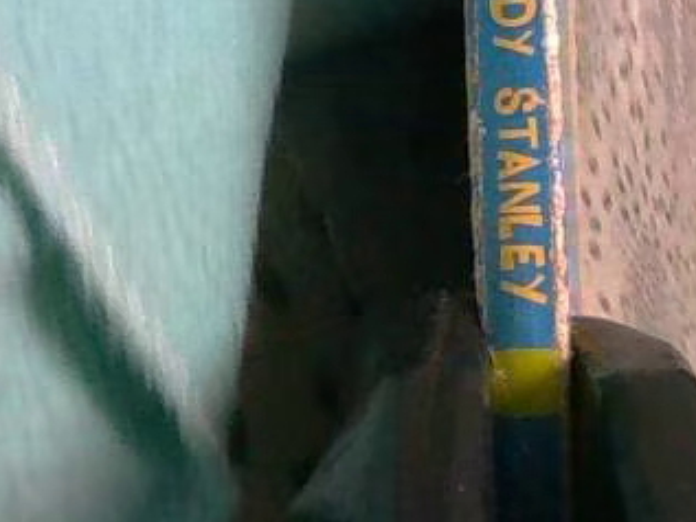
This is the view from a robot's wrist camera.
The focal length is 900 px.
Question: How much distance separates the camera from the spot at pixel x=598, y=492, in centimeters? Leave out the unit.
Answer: 6.9

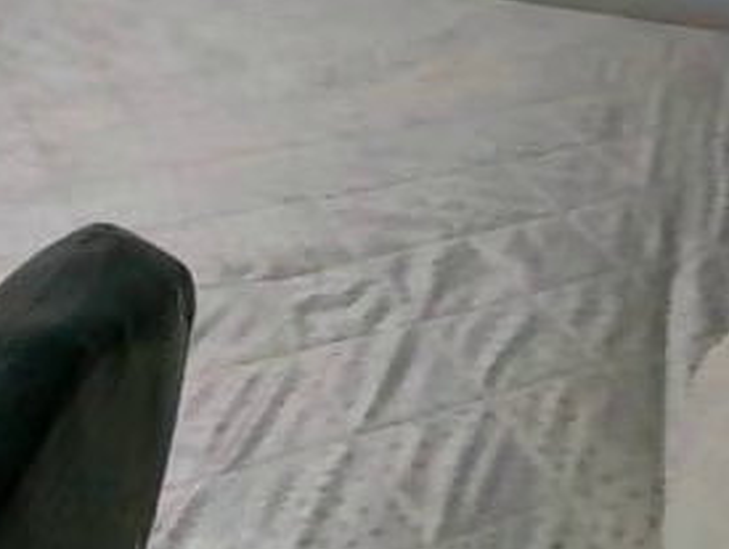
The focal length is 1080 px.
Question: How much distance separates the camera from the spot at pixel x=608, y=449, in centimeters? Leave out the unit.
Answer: 67.3

